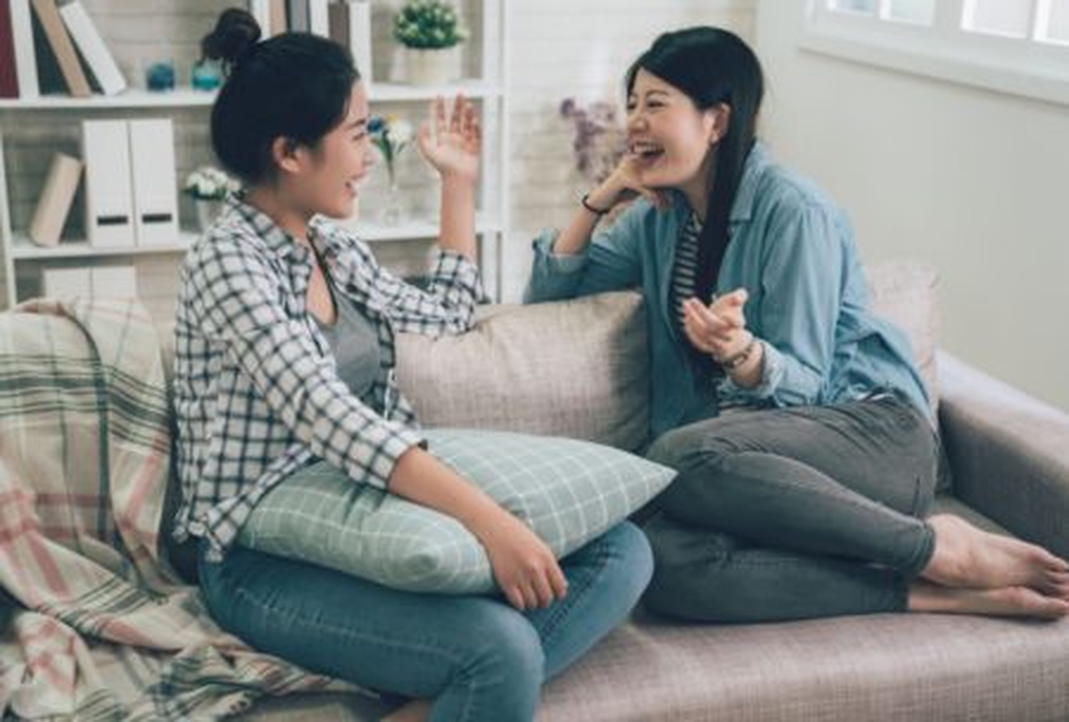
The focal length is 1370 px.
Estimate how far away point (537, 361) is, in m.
2.053
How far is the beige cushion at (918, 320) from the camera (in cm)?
225.2
